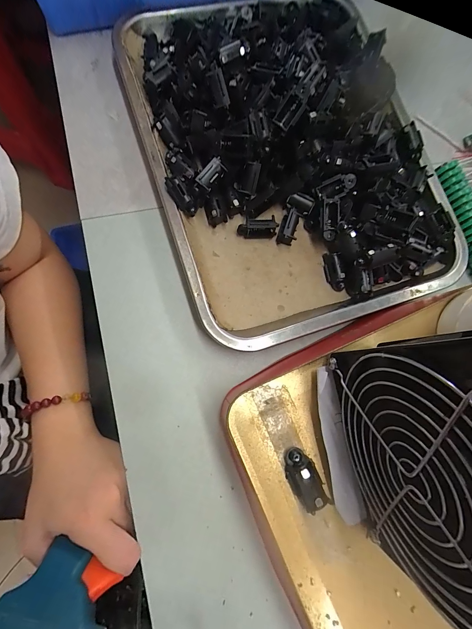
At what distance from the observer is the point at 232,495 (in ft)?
0.743

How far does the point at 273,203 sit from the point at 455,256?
0.183m

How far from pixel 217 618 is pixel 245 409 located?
17.3 cm

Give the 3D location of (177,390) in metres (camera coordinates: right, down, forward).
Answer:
(-0.050, 0.066, 0.239)

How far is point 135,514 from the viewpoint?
8.37 inches

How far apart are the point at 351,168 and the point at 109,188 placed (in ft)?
0.716

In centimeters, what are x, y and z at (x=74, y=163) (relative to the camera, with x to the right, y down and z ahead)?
(-15.2, -14.1, 26.9)

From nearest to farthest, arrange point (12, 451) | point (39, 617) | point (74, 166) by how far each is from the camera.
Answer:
1. point (39, 617)
2. point (12, 451)
3. point (74, 166)

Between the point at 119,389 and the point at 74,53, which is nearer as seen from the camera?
the point at 119,389

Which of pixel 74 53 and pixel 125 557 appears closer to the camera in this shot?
pixel 125 557

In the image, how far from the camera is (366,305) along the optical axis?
0.249 metres

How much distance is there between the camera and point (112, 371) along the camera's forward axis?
0.236 meters

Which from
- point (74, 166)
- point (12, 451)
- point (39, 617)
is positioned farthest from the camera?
point (74, 166)

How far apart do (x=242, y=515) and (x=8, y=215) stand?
0.326 m

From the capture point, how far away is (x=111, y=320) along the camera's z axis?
243mm

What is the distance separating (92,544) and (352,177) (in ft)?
1.163

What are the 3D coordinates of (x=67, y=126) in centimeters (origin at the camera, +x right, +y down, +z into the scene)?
(-16.0, -17.7, 27.1)

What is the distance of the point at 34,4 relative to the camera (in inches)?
10.96

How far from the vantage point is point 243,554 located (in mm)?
217

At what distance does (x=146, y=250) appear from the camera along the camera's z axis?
0.256m

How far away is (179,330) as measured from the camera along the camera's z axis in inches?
9.74

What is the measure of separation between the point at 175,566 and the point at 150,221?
0.287 metres
